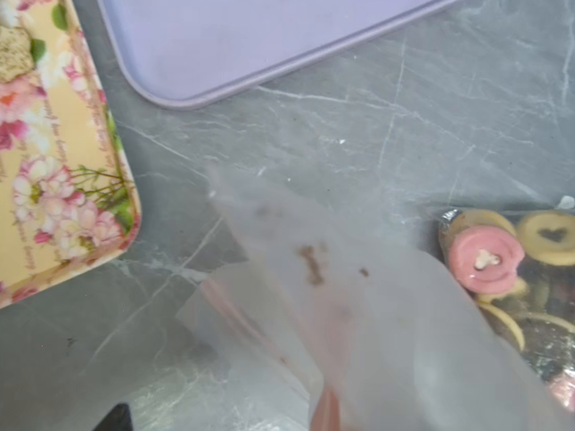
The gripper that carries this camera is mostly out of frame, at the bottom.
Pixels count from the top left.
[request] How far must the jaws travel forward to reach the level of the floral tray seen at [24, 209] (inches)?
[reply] 4.4 in.
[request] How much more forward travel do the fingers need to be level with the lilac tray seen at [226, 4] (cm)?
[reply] 16.8 cm.
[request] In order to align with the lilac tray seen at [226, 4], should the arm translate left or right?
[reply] Left.
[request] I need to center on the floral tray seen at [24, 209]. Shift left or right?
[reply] Left.
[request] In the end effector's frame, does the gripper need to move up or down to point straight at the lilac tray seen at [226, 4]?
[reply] Up.
